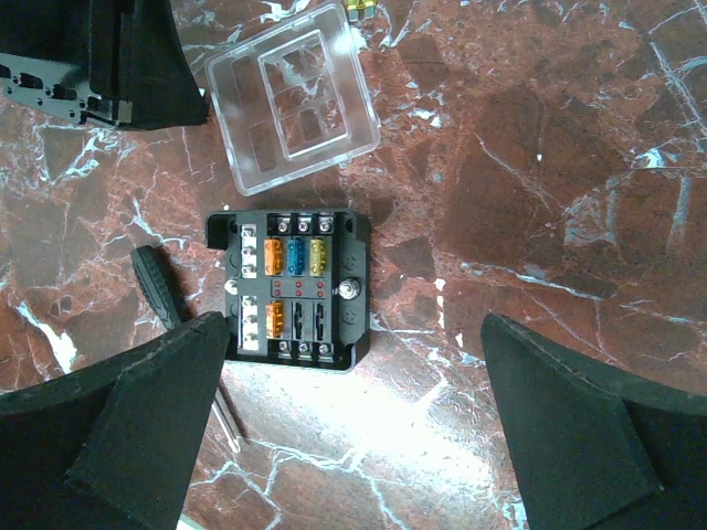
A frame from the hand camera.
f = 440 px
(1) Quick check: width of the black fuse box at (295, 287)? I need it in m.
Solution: About 0.083 metres across.
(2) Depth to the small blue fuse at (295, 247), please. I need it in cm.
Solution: I'd estimate 22.6 centimetres.
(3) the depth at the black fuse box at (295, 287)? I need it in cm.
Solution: The depth is 23.5 centimetres.
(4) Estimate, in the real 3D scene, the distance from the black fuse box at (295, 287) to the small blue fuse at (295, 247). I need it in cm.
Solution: It's about 2.3 centimetres.
